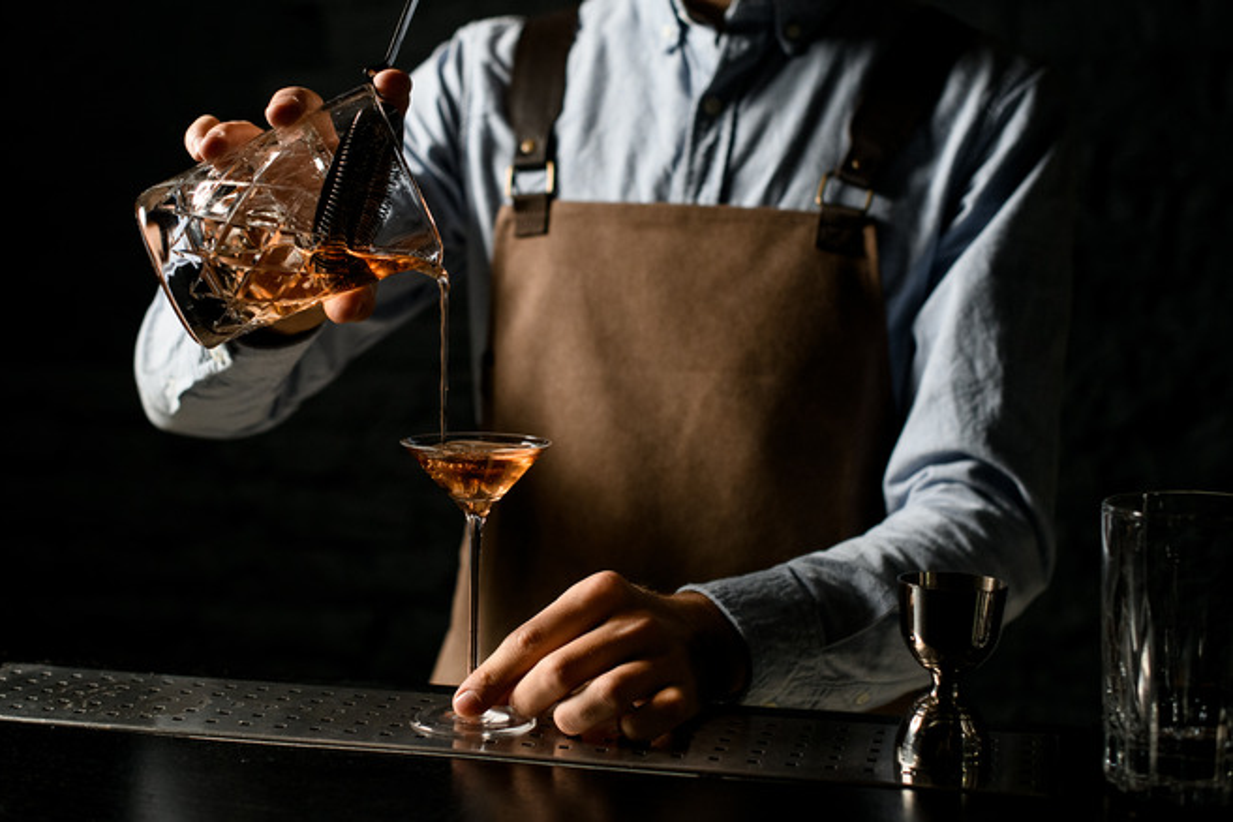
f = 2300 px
* **farther target (the brass jigger, point (761,470)):** Point (761,470)
* **farther target (point (563,222), the martini glass):** Point (563,222)
* **farther target (the perforated metal bar mat, point (988,60)):** Point (988,60)
* **the brass jigger at (948,655) / the perforated metal bar mat at (387,730) distance:** 29cm
* **spatial distance the martini glass at (475,500) to point (781,182):** 41cm
* **distance from camera to point (781,182):** 157cm
* **distance between point (563,222) and point (988,60):** 31cm
